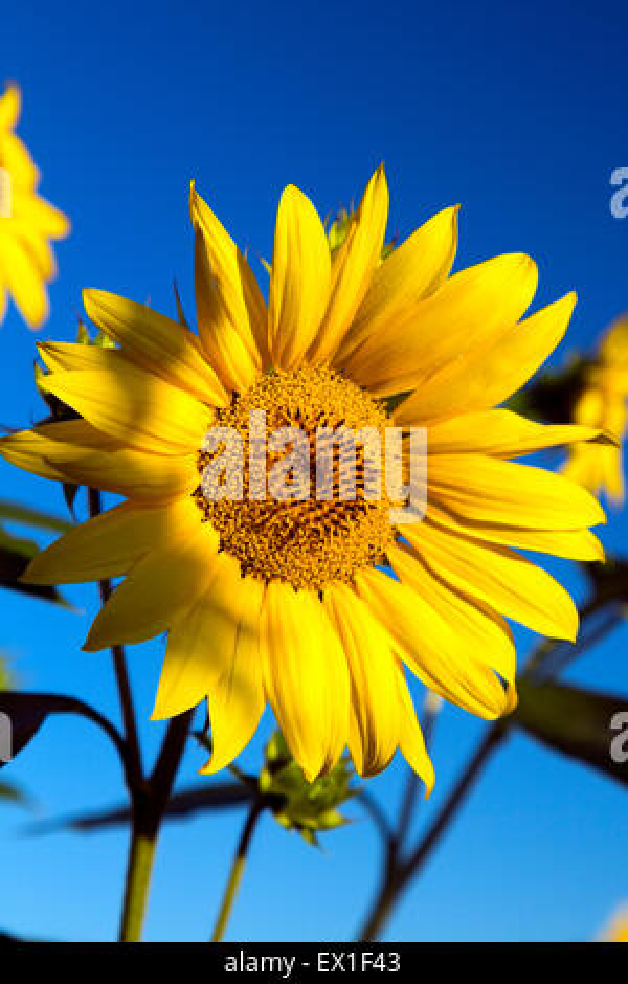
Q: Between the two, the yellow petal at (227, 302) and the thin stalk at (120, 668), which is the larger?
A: thin stalk
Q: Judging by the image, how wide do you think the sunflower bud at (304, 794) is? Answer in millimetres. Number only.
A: 25
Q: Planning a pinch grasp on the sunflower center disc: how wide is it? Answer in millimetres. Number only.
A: 50
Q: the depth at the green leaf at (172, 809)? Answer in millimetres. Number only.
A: 501
